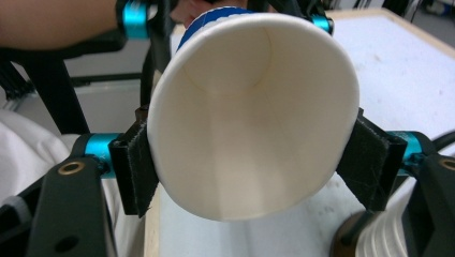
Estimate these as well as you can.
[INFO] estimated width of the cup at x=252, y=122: 2.9 in
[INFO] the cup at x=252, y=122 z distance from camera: 5.4 in
